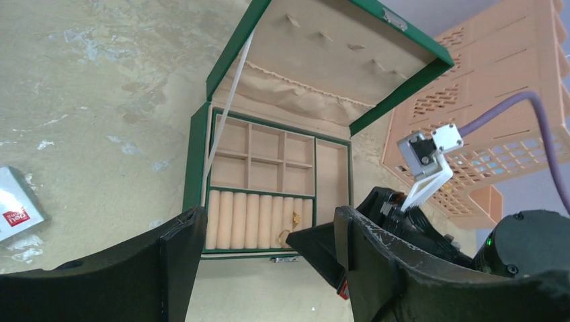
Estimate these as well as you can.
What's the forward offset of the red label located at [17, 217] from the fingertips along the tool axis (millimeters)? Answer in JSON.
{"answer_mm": 43}

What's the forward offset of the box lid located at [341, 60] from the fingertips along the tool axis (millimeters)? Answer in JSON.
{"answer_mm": 217}

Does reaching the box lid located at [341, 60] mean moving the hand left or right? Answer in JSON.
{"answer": "right"}

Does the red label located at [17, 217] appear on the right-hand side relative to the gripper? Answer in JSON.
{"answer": false}

